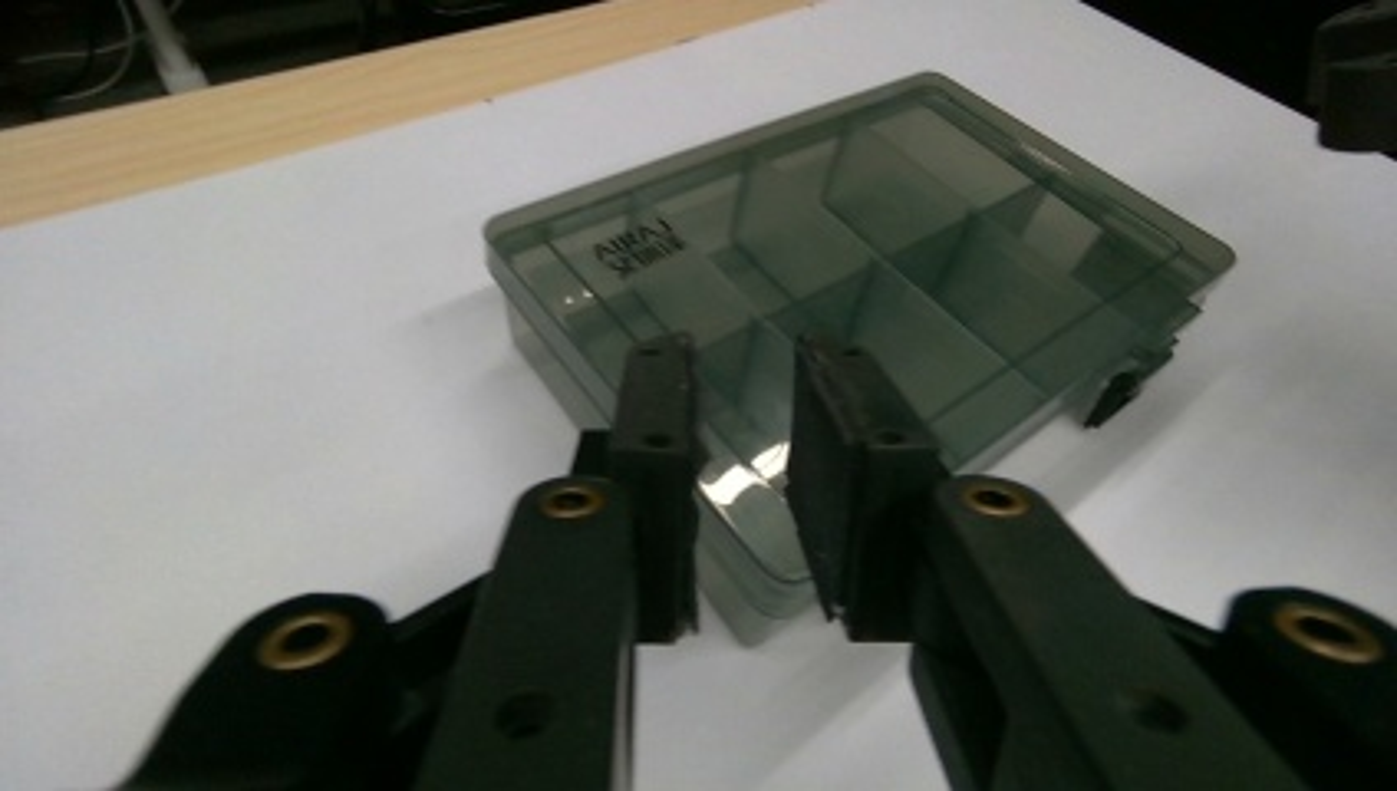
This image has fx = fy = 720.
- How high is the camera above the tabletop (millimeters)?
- 183 millimeters.
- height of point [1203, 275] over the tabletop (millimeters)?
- 48 millimeters.
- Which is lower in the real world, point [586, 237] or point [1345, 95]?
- Point [586, 237].
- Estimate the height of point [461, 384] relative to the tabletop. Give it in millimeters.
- 0 millimeters.
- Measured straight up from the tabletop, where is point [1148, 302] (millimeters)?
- 47 millimeters.
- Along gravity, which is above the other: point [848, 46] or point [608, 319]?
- Point [608, 319].
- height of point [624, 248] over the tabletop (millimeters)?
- 43 millimeters.
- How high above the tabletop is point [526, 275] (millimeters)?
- 41 millimeters.
